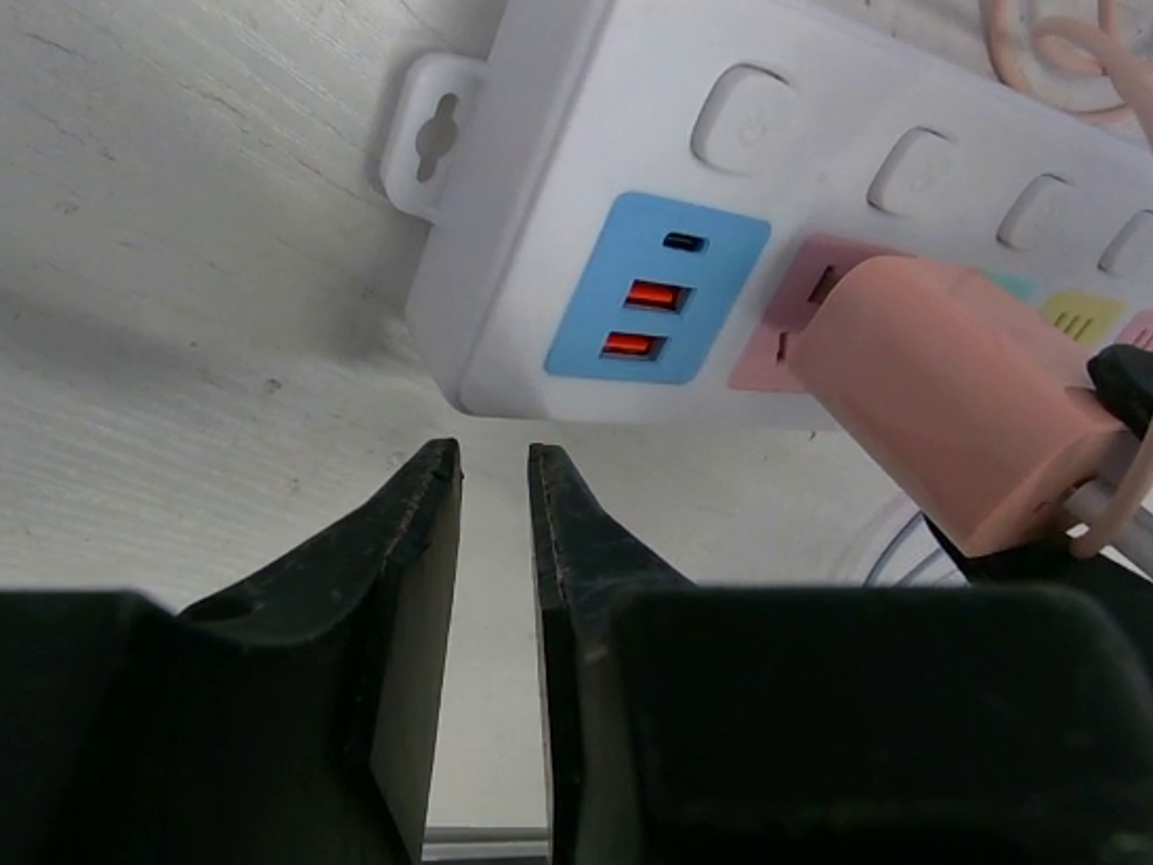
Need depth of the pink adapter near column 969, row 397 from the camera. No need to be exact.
12 cm

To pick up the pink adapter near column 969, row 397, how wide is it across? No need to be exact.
5 cm

